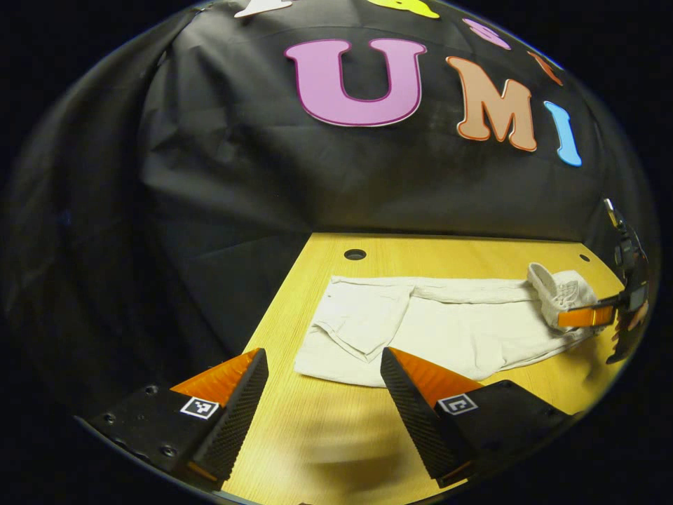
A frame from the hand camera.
The spot at pixel column 223, row 235 and the spot at pixel column 352, row 94: which one is nearer to the camera?
The spot at pixel column 352, row 94

Say the depth of the spot at pixel column 467, row 274. In cm, please. A rough figure will do.
44 cm

the depth at the spot at pixel column 209, row 120 (cm)? A rough figure will do.
38 cm

Quick one: depth of the spot at pixel column 369, row 214 (cm)? A rough figure will do.
59 cm

What distance is the spot at pixel column 387, row 351 from the camera at (cm)? A rough figure will do.
14 cm

Please report the distance between the lens and the spot at pixel column 330, row 297. In cm, please. A rough figure will do.
40 cm

